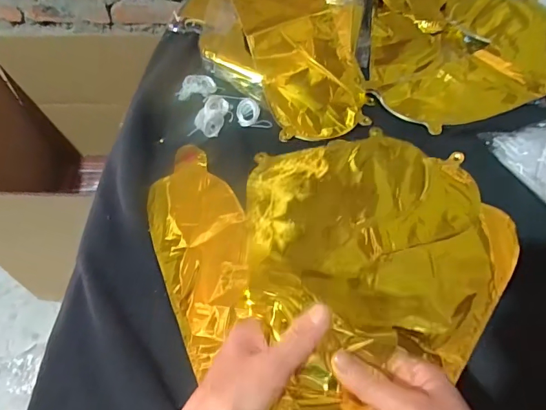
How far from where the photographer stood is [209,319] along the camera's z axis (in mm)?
408

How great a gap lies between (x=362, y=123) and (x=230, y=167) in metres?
0.185

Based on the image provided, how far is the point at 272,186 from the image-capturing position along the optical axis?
0.490 metres

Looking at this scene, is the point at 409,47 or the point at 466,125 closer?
the point at 466,125

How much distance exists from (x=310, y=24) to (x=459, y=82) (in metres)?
0.220

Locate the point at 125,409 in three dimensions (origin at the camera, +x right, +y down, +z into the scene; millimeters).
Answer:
(-133, 183, 363)

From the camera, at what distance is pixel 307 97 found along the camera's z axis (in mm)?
570

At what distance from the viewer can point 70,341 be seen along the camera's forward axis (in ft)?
1.284

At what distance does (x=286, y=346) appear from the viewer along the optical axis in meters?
0.289

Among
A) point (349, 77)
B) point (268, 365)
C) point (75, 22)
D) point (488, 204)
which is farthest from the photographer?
point (75, 22)

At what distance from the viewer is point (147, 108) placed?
543 millimetres

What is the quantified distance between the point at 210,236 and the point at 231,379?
0.203 metres

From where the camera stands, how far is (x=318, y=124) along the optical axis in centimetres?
54.8

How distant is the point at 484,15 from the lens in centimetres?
62.6

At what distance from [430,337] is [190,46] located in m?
0.502

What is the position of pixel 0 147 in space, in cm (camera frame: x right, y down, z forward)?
(-65.4, -13.7, 95.5)

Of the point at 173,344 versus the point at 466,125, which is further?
the point at 466,125

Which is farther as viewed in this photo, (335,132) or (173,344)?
(335,132)

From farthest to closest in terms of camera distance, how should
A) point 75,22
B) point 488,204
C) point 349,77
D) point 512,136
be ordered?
point 75,22, point 349,77, point 512,136, point 488,204

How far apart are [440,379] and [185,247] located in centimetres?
27.0

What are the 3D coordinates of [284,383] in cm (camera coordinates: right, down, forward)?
(0.7, 12.1, 28.3)

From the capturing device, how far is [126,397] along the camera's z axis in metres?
0.369

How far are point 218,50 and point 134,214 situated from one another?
0.280 meters
